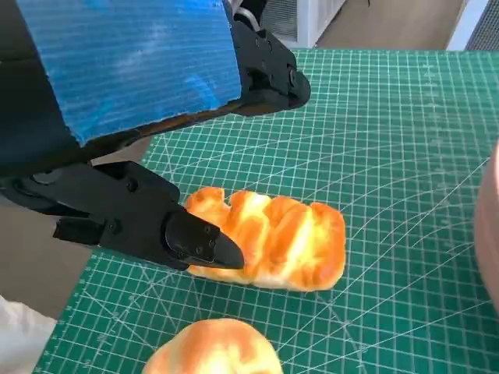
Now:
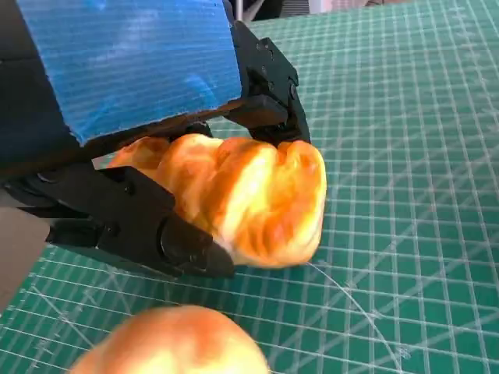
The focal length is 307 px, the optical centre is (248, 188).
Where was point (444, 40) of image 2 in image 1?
[415, 97]
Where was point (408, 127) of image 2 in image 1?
[380, 178]
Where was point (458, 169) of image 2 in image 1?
[412, 218]
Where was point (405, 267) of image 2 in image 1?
[369, 291]
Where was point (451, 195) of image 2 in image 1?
[404, 238]
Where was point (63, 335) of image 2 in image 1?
[117, 331]
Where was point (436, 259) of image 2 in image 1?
[389, 287]
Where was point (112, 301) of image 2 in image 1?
[153, 306]
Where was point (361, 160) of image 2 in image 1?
[343, 202]
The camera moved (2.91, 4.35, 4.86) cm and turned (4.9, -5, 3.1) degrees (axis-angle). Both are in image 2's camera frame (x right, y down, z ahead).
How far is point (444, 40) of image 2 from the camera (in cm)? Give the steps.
Same point in image 1: (415, 97)
Lens distortion: small
Corrected for the turn = (415, 97) rotated by (-4.9, 5, -3.1) degrees = (442, 111)
Disparity in y = 111 − 40 = 71 px
Pixels from centre = 111 − 188 = -77 px
Depth = (focal length × move down − pixels from centre × move ahead) / disparity = (307 × 4.35 − (-77) × 4.86) / 71 = (1335.45 − (-374.22)) / 71 = 1709.67 / 71 = 24.1 cm
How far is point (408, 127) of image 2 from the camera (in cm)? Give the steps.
Same point in image 1: (380, 178)
Lens distortion: small
Corrected for the turn = (380, 178) rotated by (-4.9, 5, -3.1) degrees = (413, 196)
Disparity in y = 196 − 127 = 69 px
Pixels from centre = 196 − 188 = 8 px
Depth = (focal length × move down − pixels from centre × move ahead) / disparity = (307 × 4.35 − 8 × 4.86) / 69 = (1335.45 − 38.88) / 69 = 1296.57 / 69 = 18.8 cm
